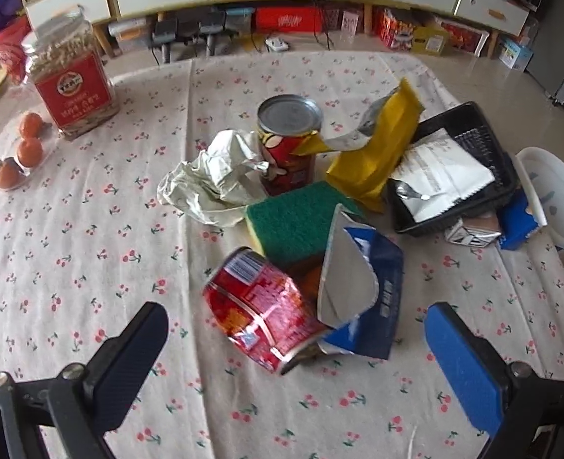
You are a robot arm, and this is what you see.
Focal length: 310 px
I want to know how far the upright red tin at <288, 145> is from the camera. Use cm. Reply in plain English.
Judging by eye, the upright red tin at <288, 145> is 22.0 cm from the camera.
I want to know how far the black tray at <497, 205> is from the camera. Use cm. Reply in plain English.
Judging by eye, the black tray at <497, 205> is 21.2 cm from the camera.
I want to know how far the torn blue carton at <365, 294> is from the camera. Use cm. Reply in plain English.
Judging by eye, the torn blue carton at <365, 294> is 19.6 cm from the camera.
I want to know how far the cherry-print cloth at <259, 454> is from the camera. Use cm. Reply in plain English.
Judging by eye, the cherry-print cloth at <259, 454> is 17.5 cm from the camera.
